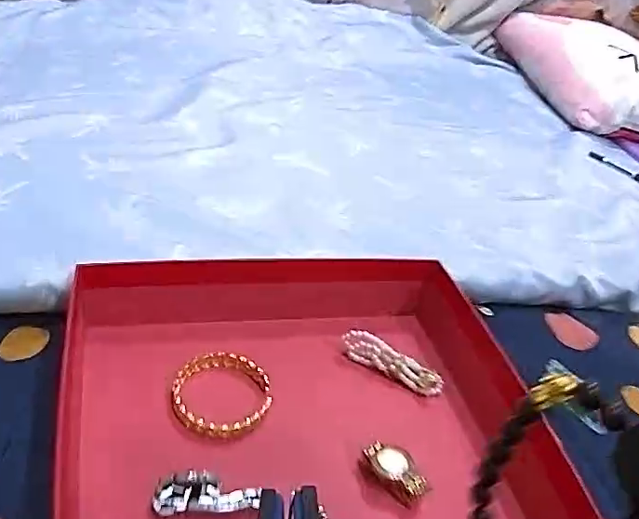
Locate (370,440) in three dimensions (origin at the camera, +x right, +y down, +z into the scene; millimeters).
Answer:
(30, 101, 310)

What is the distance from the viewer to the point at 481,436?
325 millimetres

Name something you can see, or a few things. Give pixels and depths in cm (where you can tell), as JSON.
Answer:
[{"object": "silver band", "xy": [201, 496]}, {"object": "bead bracelet", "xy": [501, 485]}, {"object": "red tray", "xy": [121, 286], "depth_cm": 33.2}, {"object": "gold watch", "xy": [392, 471], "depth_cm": 27.6}]

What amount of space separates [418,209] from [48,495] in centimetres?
36.5

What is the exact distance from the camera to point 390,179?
52.8 centimetres

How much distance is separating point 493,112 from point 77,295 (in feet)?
2.355

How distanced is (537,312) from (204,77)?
47.2 cm

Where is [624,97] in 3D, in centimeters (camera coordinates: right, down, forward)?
(53.0, -30.3, 87.7)

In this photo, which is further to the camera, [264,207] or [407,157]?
[407,157]

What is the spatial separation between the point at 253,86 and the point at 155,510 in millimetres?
553

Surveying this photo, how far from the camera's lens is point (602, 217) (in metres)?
0.594

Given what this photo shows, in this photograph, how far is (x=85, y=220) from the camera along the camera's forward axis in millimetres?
380

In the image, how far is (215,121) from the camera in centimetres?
56.1

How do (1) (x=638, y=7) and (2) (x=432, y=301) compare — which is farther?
(1) (x=638, y=7)

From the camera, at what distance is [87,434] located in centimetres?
27.5

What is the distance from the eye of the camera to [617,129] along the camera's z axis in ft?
2.963

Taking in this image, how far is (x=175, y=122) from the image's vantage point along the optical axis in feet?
1.787

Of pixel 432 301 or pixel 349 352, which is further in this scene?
pixel 432 301
